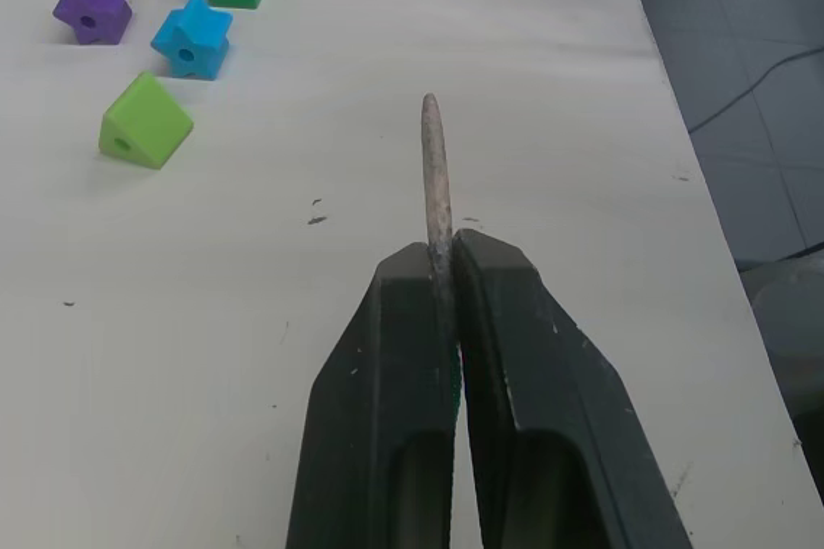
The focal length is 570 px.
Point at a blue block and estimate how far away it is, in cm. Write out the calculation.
Position in the image: (191, 38)
Endpoints: (173, 76), (213, 11)
Apparent size = √((213 − 173)² + (76 − 11)²) = 76 px
Physical size ≈ 3.8 cm
Distance from the camera = focal length × physical size / apparent size = 570 × 3.8 / 76 = 28.5 cm
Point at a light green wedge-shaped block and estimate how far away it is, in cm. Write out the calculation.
Position in the image: (146, 125)
Endpoints: (117, 157), (171, 97)
Apparent size = √((171 − 117)² + (157 − 97)²) = 81 px
Physical size ≈ 3.6 cm
Distance from the camera = focal length × physical size / apparent size = 570 × 3.6 / 81 = 25.3 cm
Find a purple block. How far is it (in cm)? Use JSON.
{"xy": [94, 9], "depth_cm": 29.0}
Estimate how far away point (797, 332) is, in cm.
31.1
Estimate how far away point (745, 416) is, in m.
0.184
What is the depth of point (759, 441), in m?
0.179
